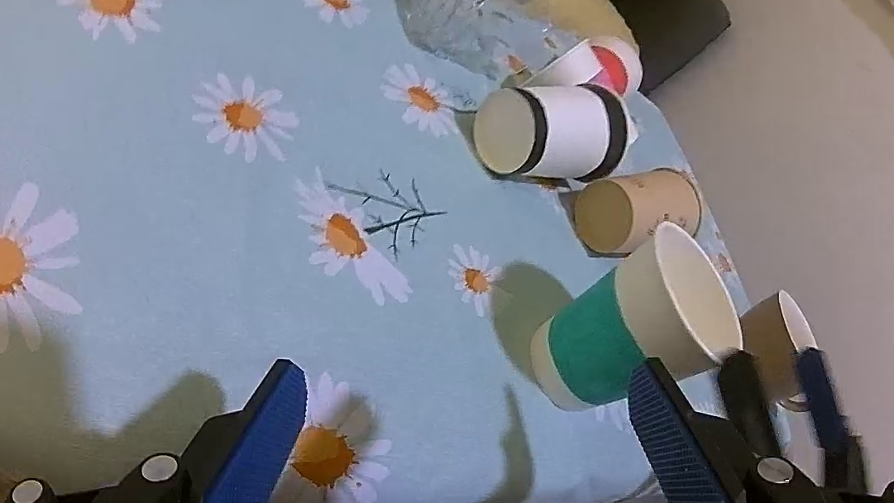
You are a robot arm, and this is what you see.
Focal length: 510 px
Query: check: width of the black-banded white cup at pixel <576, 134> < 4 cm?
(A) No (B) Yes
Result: (A) No
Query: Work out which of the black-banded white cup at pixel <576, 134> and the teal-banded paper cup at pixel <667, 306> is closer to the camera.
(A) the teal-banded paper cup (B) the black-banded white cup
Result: (A) the teal-banded paper cup
